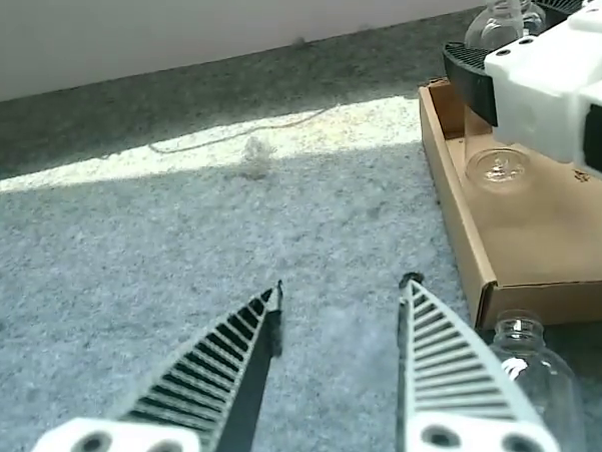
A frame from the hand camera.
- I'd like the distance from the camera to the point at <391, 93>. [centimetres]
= 35.6
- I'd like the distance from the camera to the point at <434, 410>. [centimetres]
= 8.5
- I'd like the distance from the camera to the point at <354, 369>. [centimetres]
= 22.1
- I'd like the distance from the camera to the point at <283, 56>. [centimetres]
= 42.4
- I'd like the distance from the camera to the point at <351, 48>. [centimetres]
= 41.0
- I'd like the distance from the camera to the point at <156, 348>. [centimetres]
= 25.0
